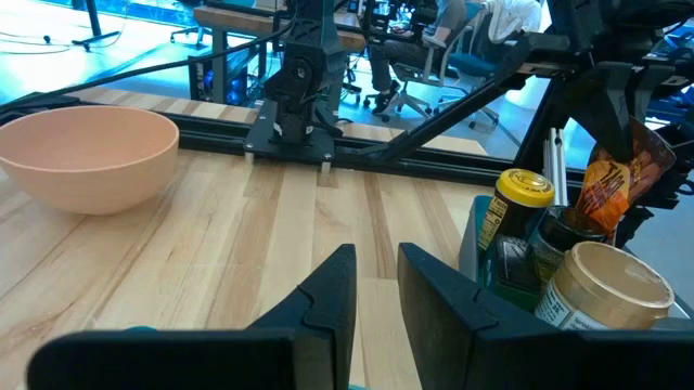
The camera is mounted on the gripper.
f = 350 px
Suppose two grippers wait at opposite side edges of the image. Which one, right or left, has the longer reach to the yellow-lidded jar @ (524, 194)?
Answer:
left
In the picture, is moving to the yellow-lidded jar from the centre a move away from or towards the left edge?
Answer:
away from
